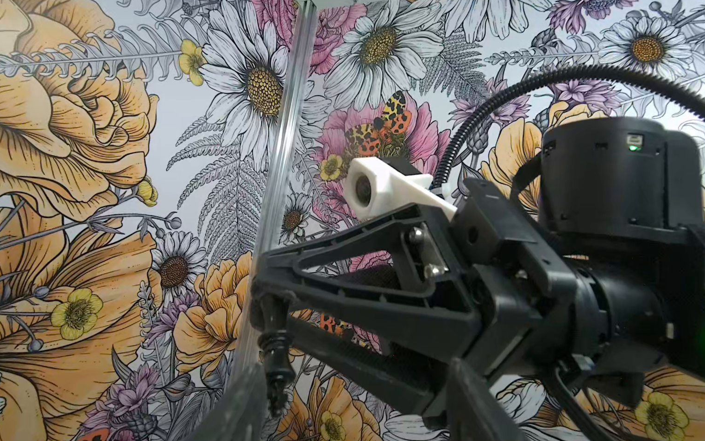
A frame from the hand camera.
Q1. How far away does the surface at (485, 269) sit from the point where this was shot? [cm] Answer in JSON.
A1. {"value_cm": 11.4}

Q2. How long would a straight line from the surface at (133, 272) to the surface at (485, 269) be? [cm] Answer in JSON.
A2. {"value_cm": 57.5}

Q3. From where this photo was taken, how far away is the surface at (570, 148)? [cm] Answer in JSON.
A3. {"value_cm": 16.3}

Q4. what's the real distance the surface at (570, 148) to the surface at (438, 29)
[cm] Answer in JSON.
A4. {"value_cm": 60.4}

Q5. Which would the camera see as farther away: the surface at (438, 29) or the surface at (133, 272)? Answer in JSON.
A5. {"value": "surface at (438, 29)"}

